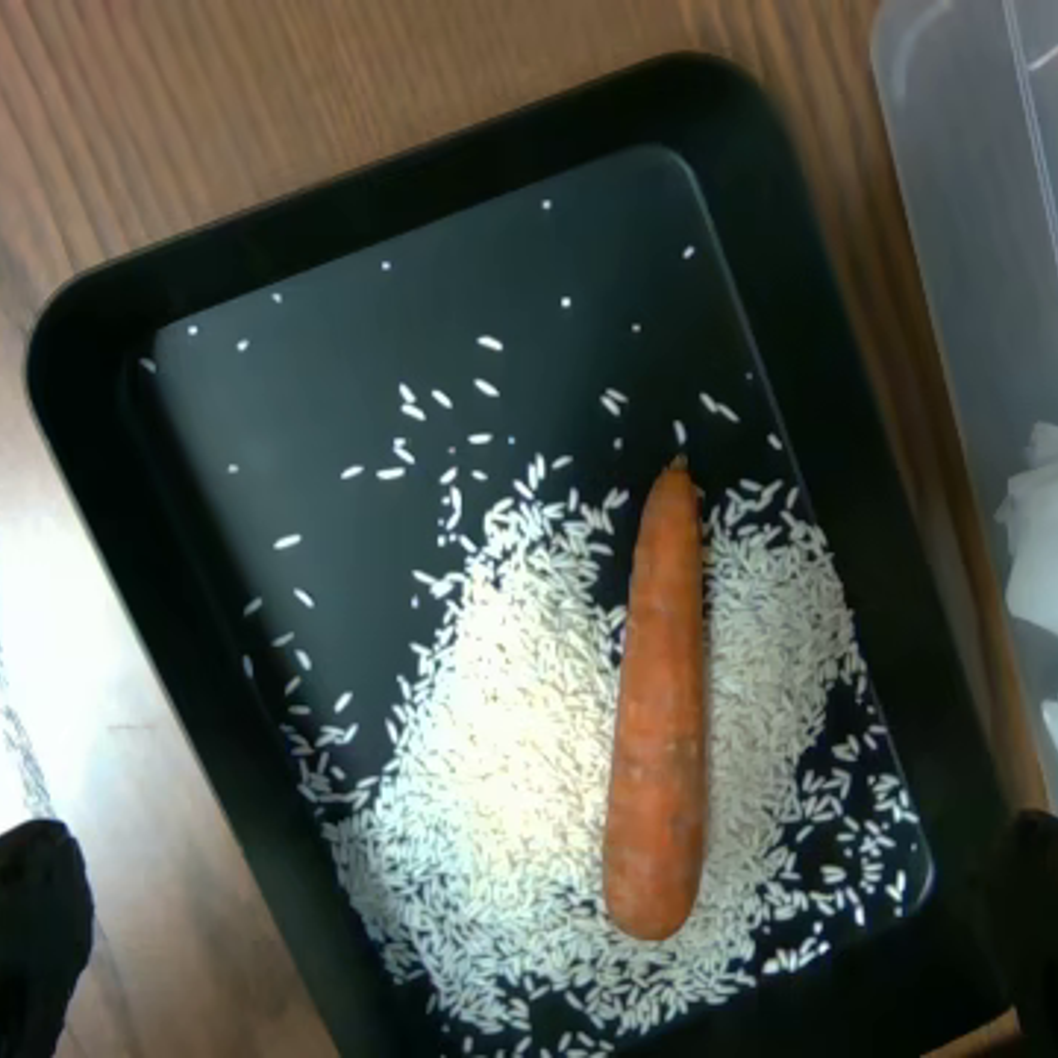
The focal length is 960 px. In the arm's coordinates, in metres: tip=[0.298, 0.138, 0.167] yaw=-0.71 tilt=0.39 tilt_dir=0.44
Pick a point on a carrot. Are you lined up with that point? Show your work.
Carrot: pixel (659, 739)
Spot straight below the gripper: (419, 588)
Offset right in the picture ≈ 0.062 m
Offset up in the picture ≈ -0.037 m
Picture right, in the arm's axes = (cos(yaw), sin(yaw)) = (cos(-0.71), sin(-0.71)) = (0.758, -0.652)
Picture up, in the arm's axes = (-sin(yaw), cos(yaw)) = (0.652, 0.758)
Move = offset right · picture right + offset up · picture up = 0.062 · (0.758, -0.652) + (-0.037) · (0.652, 0.758) = (0.023, -0.068) m
New position = tip + move = (0.298, 0.138) + (0.023, -0.068) = (0.321, 0.070) m
Distance to move = √(0.023² + (-0.068)²) = 0.072 m
Lined up (within 0.02 m)? 0.072 ≥ 0.02, so no
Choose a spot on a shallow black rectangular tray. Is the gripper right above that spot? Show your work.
Shallow black rectangular tray: pixel (668, 136)
Spot straight below the gripper: (419, 588)
Offset right in the picture ≈ 0.066 m
Offset up in the picture ≈ 0.124 m
Picture right, in the arm's axes = (cos(yaw), sin(yaw)) = (cos(-0.71), sin(-0.71)) = (0.758, -0.652)
Picture up, in the arm's axes = (-sin(yaw), cos(yaw)) = (0.652, 0.758)
Move = offset right · picture right + offset up · picture up = 0.066 · (0.758, -0.652) + 0.124 · (0.652, 0.758) = (0.131, 0.051) m
New position = tip + move = (0.298, 0.138) + (0.131, 0.051) = (0.429, 0.189) m
Distance to move = √(0.131² + 0.051²) = 0.141 m
Lined up (within 0.02 m)? 0.141 ≥ 0.02, so no
